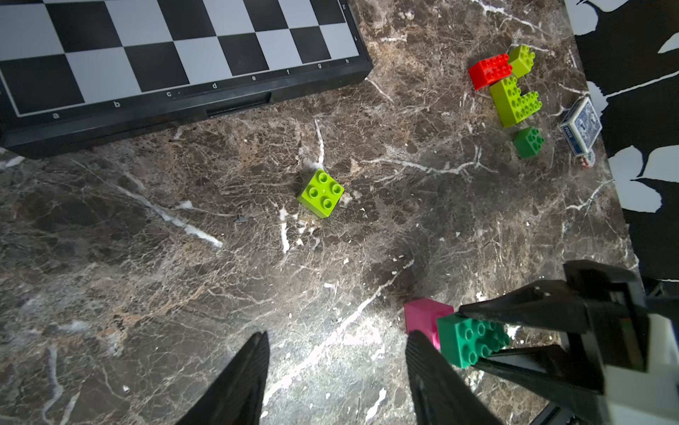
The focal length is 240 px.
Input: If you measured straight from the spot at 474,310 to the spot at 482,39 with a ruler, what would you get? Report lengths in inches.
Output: It comes to 15.4 inches.
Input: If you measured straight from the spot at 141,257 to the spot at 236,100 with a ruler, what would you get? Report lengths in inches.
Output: It comes to 5.3 inches.
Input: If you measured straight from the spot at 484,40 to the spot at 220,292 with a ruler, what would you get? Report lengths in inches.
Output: It comes to 19.4 inches.
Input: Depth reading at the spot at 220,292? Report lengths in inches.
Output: The camera is 7.7 inches from the spot at 220,292.
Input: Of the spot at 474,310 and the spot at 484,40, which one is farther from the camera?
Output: The more distant is the spot at 484,40.
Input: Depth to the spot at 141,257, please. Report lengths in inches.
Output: The spot at 141,257 sits about 7.0 inches away.
